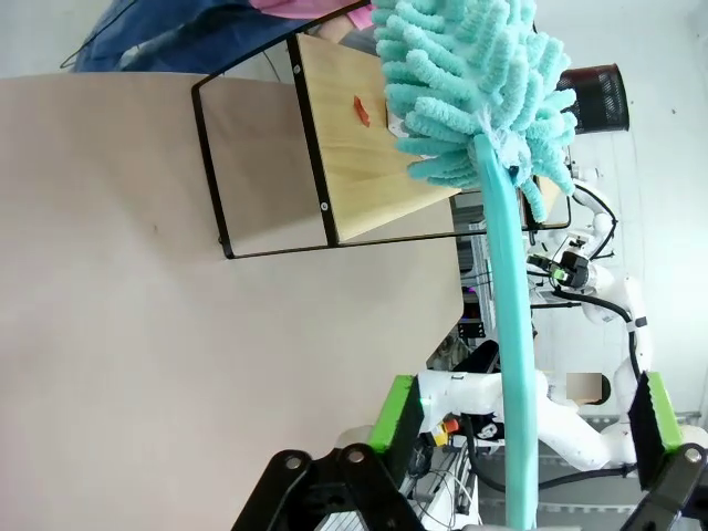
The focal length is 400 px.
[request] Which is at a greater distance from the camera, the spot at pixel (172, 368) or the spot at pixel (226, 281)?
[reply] the spot at pixel (226, 281)
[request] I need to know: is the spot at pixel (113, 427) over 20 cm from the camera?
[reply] yes
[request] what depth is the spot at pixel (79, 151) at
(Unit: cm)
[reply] 30.2 cm
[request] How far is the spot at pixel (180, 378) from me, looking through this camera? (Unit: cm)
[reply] 42.4 cm
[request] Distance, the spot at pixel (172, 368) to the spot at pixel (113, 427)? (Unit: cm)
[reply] 10.4 cm
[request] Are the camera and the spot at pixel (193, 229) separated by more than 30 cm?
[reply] yes
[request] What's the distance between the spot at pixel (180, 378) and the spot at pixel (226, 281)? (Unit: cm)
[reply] 15.1 cm
